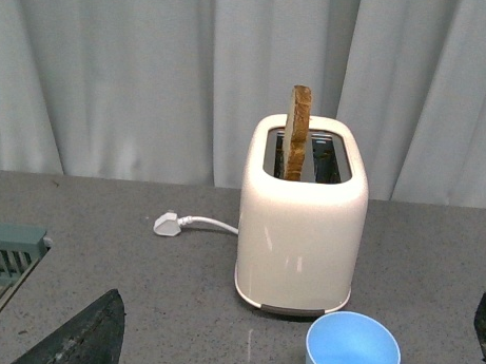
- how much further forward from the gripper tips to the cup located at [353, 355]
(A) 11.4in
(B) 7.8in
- B
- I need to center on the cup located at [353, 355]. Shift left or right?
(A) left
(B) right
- B
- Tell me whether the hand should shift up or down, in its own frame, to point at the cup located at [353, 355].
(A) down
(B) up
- A
